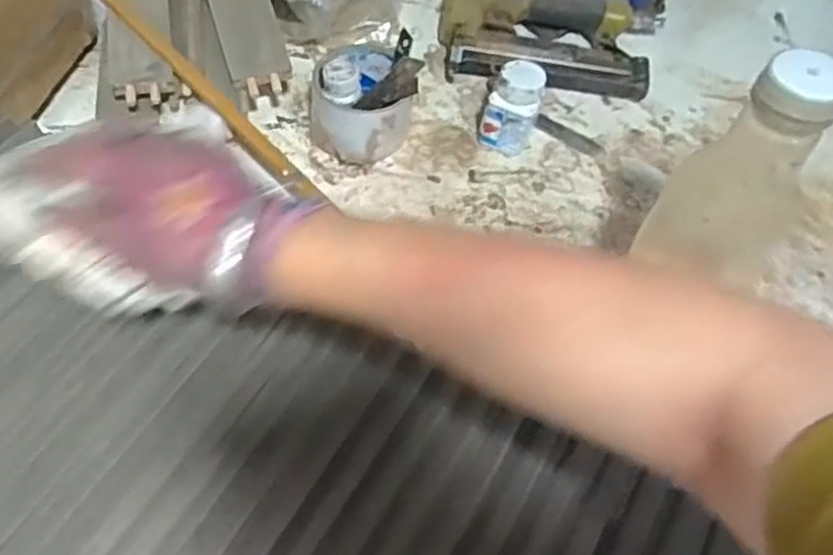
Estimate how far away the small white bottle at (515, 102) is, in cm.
62.2
